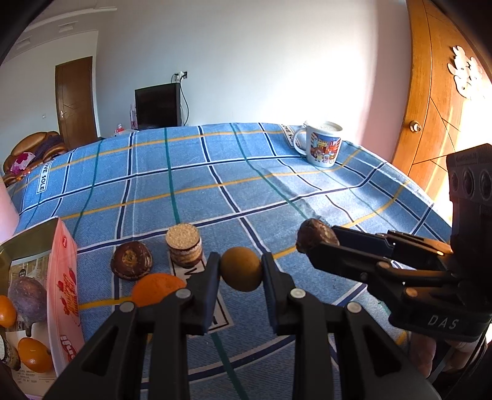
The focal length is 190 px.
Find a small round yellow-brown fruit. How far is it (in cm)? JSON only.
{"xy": [241, 268], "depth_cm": 10.4}
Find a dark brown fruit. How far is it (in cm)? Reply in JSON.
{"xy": [313, 235], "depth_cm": 11.8}
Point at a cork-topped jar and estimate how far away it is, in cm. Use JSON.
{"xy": [183, 245], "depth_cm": 15.9}
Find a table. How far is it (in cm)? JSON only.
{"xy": [215, 172], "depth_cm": 33.1}
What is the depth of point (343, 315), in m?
0.06
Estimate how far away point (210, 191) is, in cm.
28.0
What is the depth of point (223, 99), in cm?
125.2
